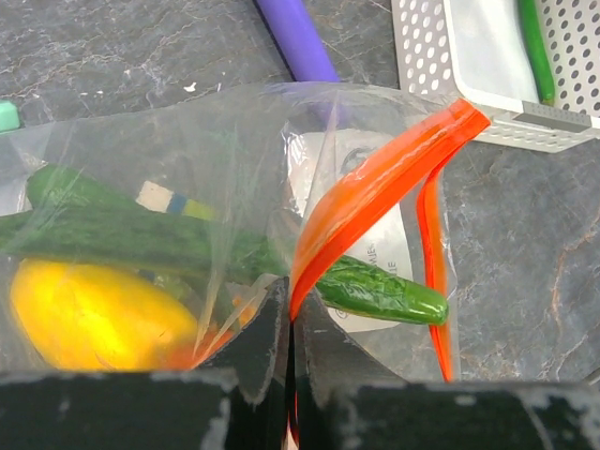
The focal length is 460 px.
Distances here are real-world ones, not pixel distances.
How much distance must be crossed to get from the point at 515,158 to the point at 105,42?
389mm

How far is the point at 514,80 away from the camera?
0.494m

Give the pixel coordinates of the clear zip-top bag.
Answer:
[160,168]

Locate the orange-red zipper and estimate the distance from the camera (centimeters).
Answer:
[374,178], 11.6 centimeters

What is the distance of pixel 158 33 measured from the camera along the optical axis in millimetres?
356

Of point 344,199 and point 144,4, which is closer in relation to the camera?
point 344,199

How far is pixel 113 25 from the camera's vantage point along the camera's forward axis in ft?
1.131

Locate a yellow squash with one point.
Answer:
(95, 311)

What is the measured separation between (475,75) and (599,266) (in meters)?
0.235

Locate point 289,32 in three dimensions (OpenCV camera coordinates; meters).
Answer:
(-0.008, -0.152, 0.369)

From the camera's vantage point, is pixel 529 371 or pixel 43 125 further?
pixel 529 371

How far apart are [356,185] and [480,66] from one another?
43.1cm

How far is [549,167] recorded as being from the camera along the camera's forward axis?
1.587 feet

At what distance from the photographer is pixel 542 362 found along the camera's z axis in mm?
416

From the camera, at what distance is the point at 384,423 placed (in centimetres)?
3.1

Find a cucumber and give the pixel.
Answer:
[116, 237]

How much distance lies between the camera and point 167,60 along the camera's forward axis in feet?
1.160

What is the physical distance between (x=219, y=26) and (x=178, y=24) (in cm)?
3.3

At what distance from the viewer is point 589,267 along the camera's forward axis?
470 mm

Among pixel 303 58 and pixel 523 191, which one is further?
pixel 523 191

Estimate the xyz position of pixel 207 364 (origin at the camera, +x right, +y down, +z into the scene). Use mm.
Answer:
(-17, 25, 83)
